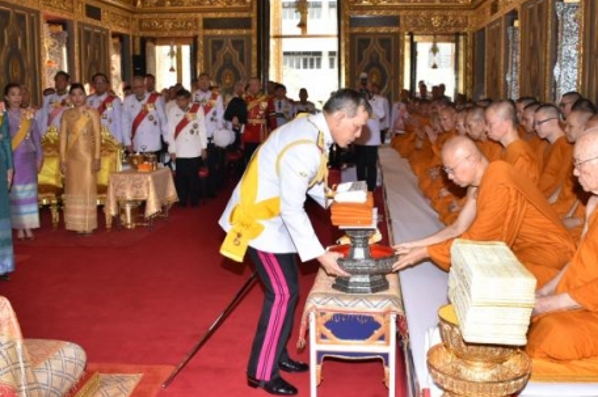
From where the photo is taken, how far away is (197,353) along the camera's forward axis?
161 inches

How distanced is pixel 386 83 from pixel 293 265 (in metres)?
12.5

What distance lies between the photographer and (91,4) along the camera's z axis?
43.9 ft

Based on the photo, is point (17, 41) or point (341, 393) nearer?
point (341, 393)

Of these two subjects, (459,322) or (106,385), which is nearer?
(459,322)

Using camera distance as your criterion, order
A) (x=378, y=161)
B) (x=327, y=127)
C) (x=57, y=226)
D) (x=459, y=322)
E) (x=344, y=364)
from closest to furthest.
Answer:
(x=459, y=322), (x=327, y=127), (x=344, y=364), (x=57, y=226), (x=378, y=161)

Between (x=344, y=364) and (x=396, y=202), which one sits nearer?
(x=344, y=364)

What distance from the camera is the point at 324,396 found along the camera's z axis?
11.6ft

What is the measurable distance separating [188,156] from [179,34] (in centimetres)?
790

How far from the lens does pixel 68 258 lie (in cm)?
643

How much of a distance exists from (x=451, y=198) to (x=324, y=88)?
1142 cm

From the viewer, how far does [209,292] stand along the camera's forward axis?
5367 millimetres

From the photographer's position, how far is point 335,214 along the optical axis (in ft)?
10.9

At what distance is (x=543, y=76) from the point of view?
365 inches

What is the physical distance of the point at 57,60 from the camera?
1251 cm

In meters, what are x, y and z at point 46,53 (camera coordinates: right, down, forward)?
(-4.10, -2.37, 11.47)

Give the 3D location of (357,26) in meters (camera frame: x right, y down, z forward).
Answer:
(1.30, -3.83, 15.38)

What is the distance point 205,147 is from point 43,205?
2.04 meters

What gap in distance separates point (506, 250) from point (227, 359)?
2.25m

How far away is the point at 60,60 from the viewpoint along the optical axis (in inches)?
496

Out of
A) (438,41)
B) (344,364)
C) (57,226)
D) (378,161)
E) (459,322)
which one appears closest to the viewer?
(459,322)

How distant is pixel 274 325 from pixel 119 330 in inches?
58.4

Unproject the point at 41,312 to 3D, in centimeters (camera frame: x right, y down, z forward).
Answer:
(-177, 79, 488)
